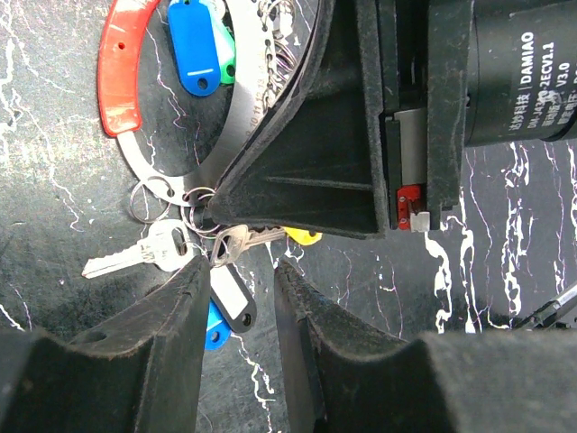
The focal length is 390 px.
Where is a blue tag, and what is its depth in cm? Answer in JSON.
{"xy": [190, 26], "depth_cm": 19.0}
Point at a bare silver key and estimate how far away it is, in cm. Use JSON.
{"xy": [159, 250], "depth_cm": 19.2}
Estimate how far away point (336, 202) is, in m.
0.16
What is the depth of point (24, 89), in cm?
16.4
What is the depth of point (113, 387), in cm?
4.8
